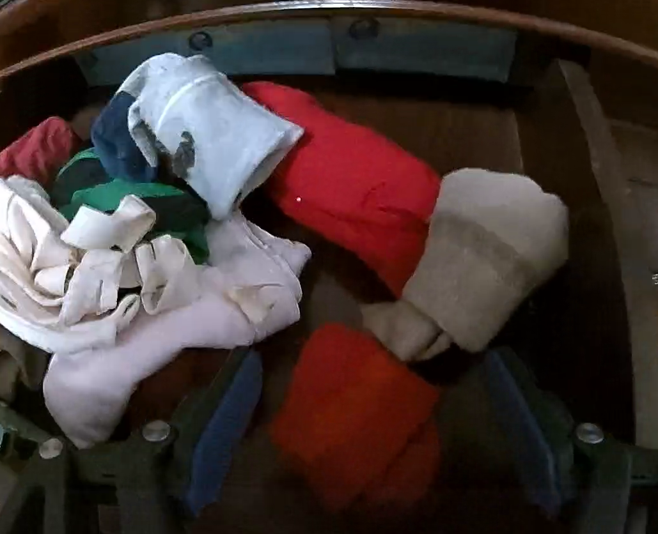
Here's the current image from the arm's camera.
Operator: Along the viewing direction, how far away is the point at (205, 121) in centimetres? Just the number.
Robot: 12.7
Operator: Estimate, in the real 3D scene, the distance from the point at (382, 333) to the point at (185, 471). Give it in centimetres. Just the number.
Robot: 8.2
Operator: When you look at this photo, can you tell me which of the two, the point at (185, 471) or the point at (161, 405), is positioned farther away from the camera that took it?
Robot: point at (161, 405)
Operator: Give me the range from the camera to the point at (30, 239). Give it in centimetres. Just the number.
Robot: 12.4
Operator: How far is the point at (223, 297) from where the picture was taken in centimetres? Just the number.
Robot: 13.3
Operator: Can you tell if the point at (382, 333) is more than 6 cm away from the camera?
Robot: Yes
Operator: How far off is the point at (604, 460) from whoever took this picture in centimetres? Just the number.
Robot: 5.9
